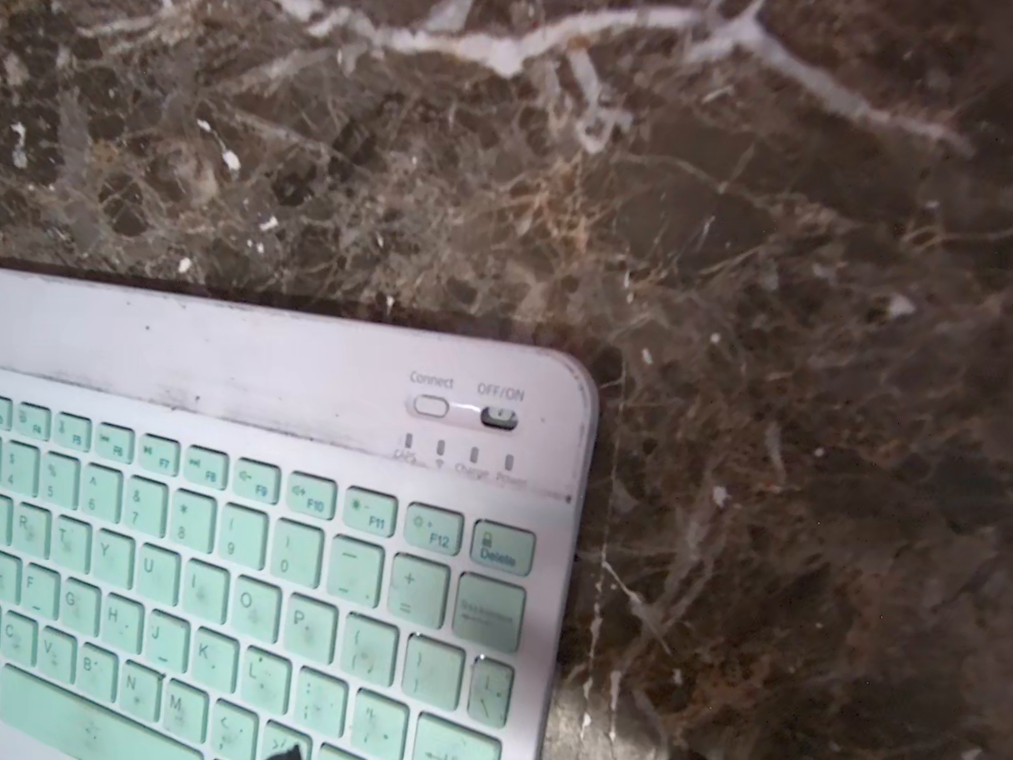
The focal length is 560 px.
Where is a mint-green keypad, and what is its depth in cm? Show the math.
Pixel: (355, 557)
Edge pixels: (350, 602), (361, 540)
Apparent span = √((361 - 350)² + (602 - 540)²) = 63 px
Actual span ≈ 1.5 cm
Depth = focal length · actual span / apparent span = 560 · 1.5 / 63 = 13.3 cm
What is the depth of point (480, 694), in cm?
12.8
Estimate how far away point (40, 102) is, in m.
0.164
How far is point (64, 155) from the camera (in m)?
0.163
